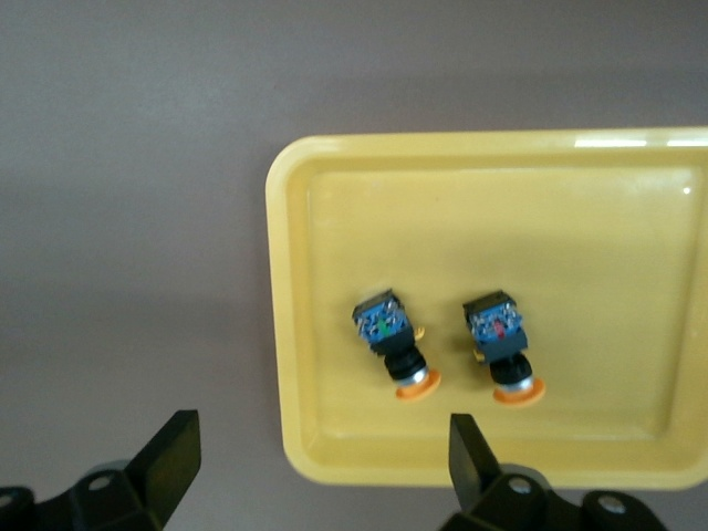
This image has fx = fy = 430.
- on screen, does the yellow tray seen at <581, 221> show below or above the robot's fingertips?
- The yellow tray seen at <581, 221> appears above the robot's fingertips in the shot.
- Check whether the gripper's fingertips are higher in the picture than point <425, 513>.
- Yes.
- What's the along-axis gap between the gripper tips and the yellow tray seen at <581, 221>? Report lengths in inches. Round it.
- 6 inches along the approach axis.
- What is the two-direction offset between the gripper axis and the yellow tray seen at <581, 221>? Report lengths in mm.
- It's 176 millimeters to the right and 75 millimeters up.
